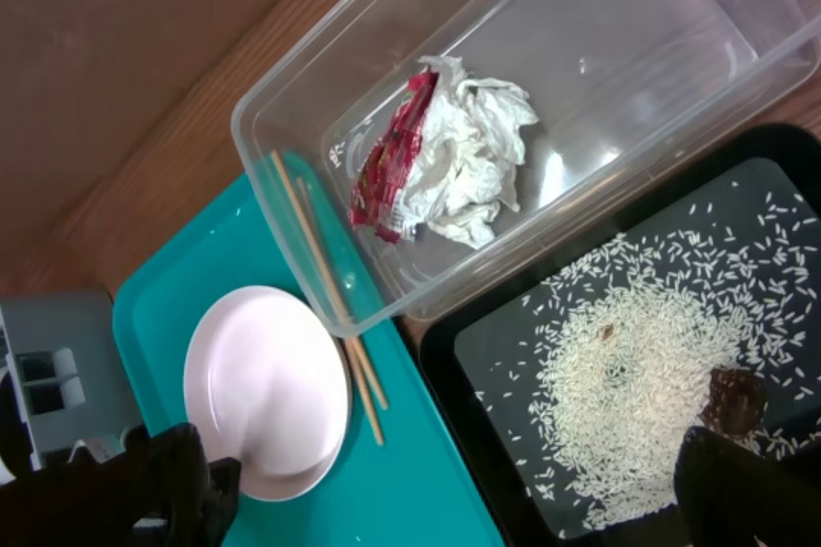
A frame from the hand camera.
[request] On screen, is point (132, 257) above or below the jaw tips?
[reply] above
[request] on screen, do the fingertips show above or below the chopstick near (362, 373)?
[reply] below
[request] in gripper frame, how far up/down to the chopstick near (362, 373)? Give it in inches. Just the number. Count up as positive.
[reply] -6.9
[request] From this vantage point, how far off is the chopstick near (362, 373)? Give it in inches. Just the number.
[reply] 16.1
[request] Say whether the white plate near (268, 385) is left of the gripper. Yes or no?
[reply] yes
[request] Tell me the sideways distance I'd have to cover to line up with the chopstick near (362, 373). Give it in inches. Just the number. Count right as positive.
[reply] -2.5
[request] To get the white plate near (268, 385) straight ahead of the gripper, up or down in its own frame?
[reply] down
